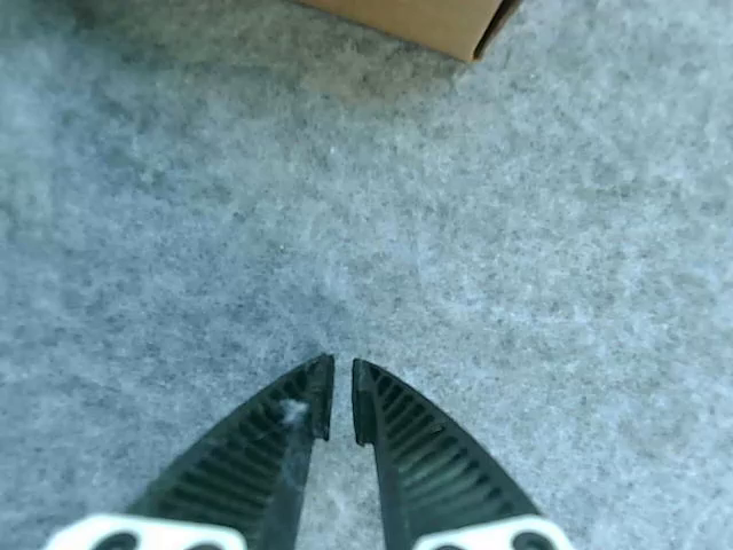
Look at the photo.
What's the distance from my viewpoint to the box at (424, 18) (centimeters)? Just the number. 13.4
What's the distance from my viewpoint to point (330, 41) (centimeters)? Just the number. 14.1
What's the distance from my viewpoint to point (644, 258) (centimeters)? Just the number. 14.5
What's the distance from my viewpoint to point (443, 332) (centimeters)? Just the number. 13.7
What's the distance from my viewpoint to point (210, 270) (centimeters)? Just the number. 13.1
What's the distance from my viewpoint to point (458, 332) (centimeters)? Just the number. 13.7
